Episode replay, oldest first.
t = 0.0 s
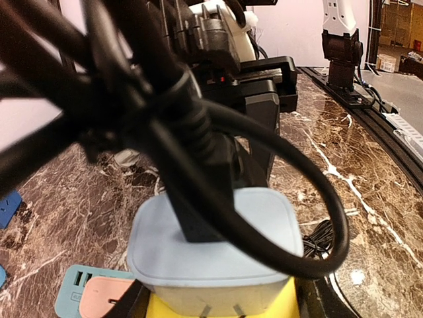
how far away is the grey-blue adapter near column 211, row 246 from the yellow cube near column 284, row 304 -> 4.2 centimeters
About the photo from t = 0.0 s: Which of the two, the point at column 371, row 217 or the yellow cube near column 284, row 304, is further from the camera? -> The point at column 371, row 217
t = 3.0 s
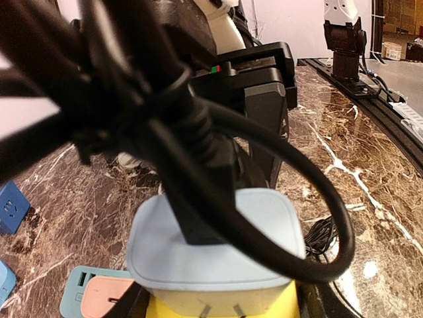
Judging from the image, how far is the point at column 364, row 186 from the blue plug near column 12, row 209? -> 45.9 centimeters
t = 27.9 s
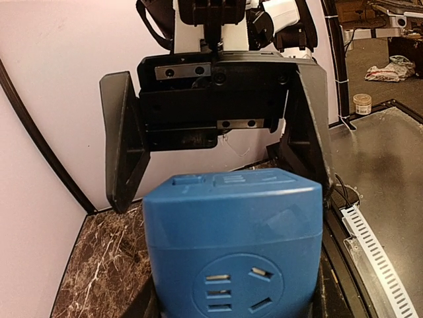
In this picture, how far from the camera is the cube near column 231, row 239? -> 6.5 centimeters
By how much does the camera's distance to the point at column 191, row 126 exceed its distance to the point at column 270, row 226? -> 9.4 centimeters
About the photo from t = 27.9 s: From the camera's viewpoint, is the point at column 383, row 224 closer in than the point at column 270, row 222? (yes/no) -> No
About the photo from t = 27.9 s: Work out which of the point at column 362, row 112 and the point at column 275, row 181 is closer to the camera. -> The point at column 275, row 181
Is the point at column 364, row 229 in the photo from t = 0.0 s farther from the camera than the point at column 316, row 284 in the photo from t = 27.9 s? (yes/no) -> Yes
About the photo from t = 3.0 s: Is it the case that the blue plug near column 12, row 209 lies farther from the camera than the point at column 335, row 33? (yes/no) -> No
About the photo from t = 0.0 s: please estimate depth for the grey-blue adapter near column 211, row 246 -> 4.9 centimeters
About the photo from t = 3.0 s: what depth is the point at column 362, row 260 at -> 14.9 centimeters
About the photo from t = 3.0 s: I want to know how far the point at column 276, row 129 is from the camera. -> 10.7 centimeters
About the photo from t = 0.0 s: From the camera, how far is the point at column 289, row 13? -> 54.9 centimeters
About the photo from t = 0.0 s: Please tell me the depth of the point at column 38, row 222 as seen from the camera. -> 23.1 centimeters
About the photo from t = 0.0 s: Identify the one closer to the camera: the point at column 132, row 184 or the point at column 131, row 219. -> The point at column 131, row 219
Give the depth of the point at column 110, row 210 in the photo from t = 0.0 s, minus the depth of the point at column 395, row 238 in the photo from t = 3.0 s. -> 9.0 centimeters
